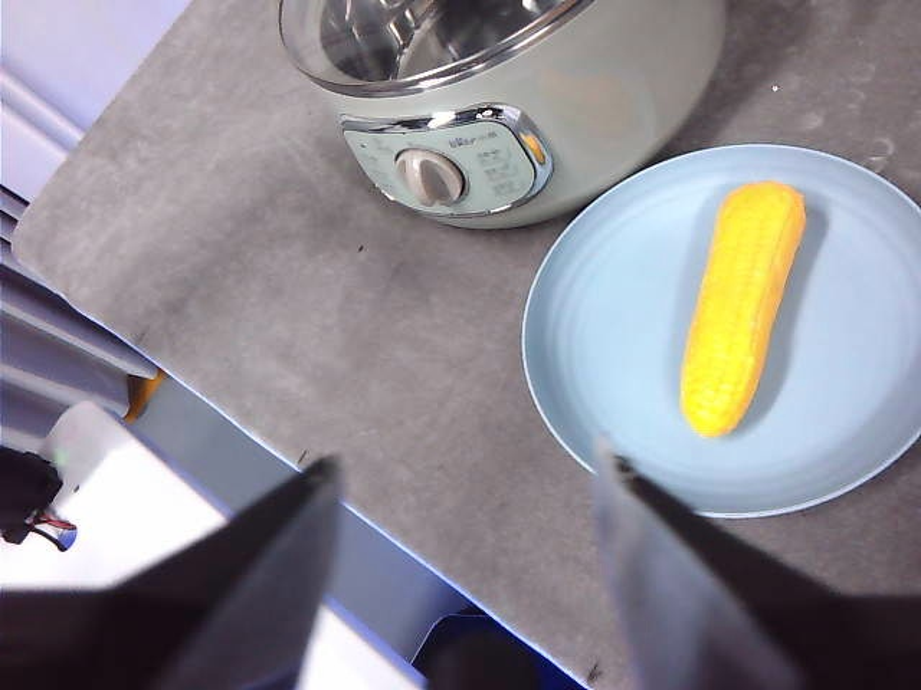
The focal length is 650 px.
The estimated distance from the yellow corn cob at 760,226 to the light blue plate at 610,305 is 3.5 inches.
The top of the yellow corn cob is 1.6 inches above the table.
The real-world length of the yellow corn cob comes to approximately 5.1 inches.
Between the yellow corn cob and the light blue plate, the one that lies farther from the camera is the light blue plate.
